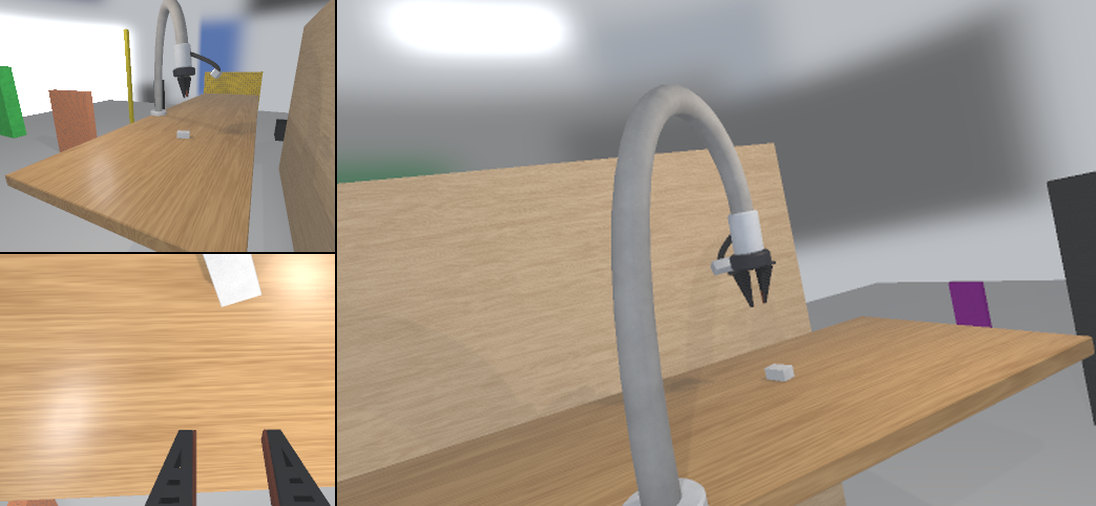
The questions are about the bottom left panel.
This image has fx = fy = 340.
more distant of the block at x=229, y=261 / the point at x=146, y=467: the point at x=146, y=467
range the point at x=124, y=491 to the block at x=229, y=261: 30.5 centimetres
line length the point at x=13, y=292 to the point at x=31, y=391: 9.5 centimetres
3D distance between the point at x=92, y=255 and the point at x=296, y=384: 19.5 centimetres
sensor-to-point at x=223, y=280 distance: 20.3 centimetres
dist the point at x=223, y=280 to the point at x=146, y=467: 24.0 centimetres
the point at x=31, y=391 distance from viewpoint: 30.6 centimetres
